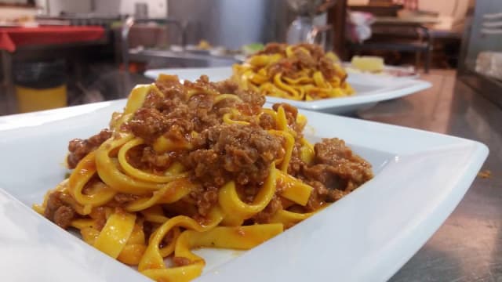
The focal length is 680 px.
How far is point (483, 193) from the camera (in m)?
0.53
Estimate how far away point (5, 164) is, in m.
0.51
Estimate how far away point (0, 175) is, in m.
0.50
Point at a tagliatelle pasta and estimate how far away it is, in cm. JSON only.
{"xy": [294, 73], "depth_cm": 76.5}
